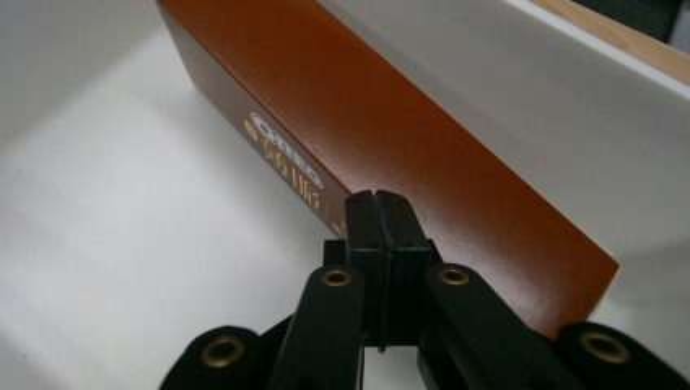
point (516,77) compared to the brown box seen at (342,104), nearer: brown box seen at (342,104)
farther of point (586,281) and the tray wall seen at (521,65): tray wall seen at (521,65)
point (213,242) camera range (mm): 159
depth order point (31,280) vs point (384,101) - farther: point (31,280)
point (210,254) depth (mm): 157
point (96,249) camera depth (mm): 153
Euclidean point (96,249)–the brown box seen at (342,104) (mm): 128
